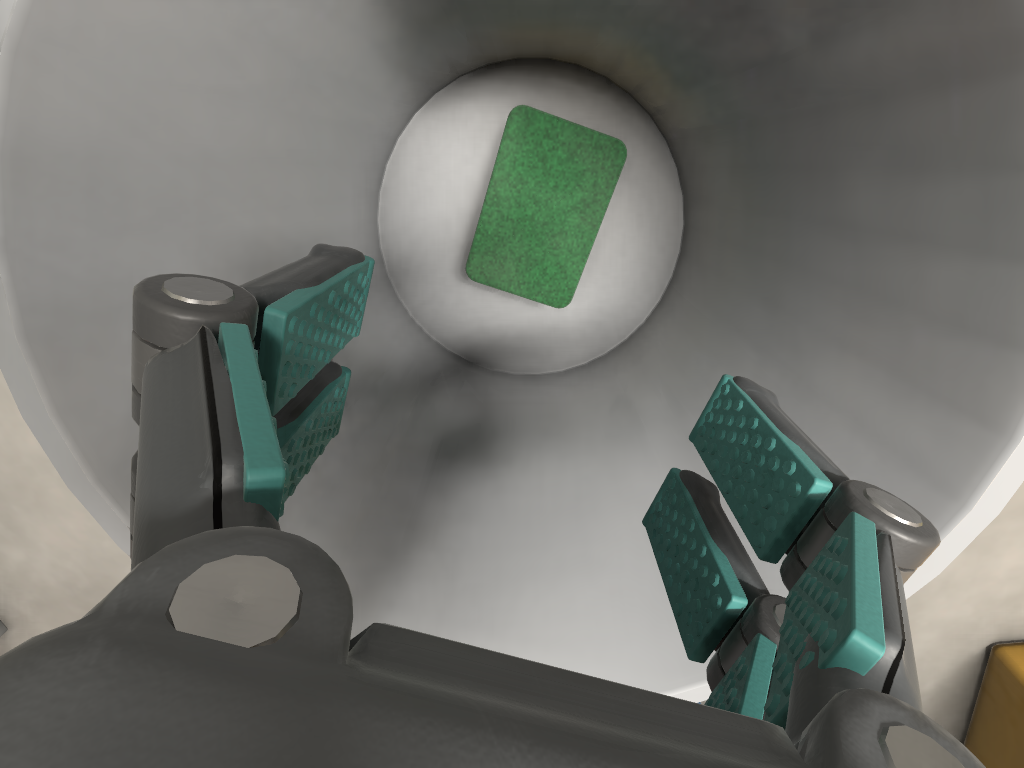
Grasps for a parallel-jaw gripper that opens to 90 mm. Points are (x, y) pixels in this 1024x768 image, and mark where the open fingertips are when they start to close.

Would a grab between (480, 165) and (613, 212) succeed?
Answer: Yes

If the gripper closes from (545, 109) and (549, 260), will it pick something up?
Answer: No

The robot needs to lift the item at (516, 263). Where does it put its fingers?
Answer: [[469, 183], [610, 232]]

